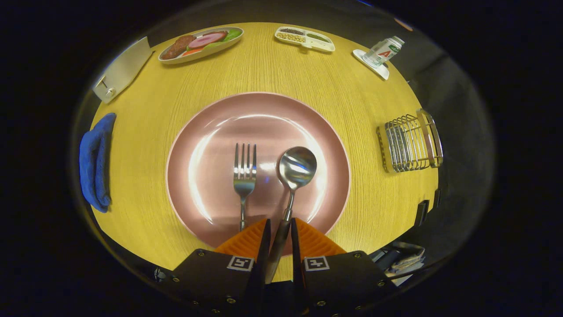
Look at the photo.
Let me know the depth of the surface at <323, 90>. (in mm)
It's roughly 211 millimetres from the lens.
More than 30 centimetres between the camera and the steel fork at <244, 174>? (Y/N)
N
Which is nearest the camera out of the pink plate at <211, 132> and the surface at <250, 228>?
The surface at <250, 228>, I think.
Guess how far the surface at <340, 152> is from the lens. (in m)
About 0.165 metres.
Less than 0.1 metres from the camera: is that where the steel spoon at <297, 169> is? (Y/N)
N
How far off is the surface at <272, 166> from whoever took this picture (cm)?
16.6 centimetres.
